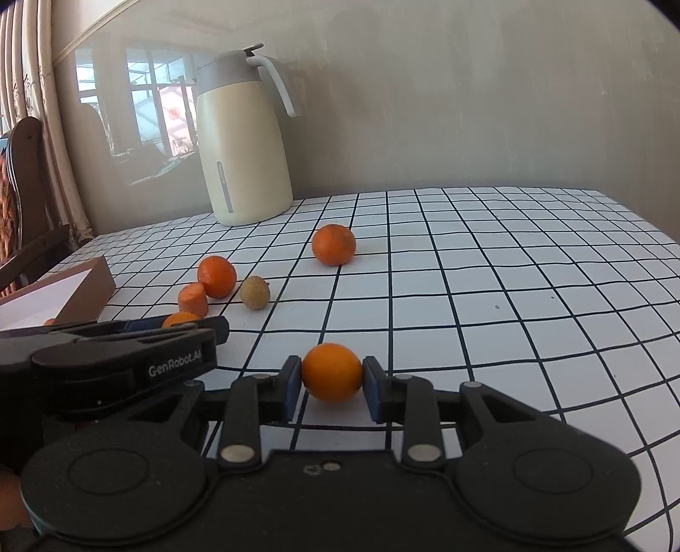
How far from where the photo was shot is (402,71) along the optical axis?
1.379 feet

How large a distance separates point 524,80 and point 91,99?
0.920 m

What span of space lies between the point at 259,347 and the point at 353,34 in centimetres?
50.2

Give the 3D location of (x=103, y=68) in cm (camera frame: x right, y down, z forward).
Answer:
(-52.8, -51.0, 44.8)

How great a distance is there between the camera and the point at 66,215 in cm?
60.6

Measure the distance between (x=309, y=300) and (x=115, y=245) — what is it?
1.621 ft

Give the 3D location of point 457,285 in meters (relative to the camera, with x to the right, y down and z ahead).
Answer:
(0.101, -0.003, 0.243)

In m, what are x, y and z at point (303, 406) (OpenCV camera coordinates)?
(-0.016, 0.064, 0.165)

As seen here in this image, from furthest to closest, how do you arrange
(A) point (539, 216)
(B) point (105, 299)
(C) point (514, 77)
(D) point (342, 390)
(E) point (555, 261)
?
(C) point (514, 77) → (A) point (539, 216) → (B) point (105, 299) → (E) point (555, 261) → (D) point (342, 390)

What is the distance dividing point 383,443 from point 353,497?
4.00 inches

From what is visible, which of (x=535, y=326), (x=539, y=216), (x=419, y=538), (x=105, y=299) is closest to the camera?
(x=419, y=538)

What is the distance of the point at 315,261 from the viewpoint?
0.317 m

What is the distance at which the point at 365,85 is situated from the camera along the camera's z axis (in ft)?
1.454

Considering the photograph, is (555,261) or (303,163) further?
(303,163)

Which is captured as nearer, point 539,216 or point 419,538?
point 419,538

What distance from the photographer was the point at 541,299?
8.18 inches

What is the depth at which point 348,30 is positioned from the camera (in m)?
0.395

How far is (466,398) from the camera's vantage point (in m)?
0.080

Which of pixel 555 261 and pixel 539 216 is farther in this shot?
pixel 539 216

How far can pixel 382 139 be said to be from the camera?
487mm

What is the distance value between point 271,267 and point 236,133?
8.62 inches

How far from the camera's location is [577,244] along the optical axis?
0.882 feet

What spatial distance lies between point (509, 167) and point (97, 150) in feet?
2.938
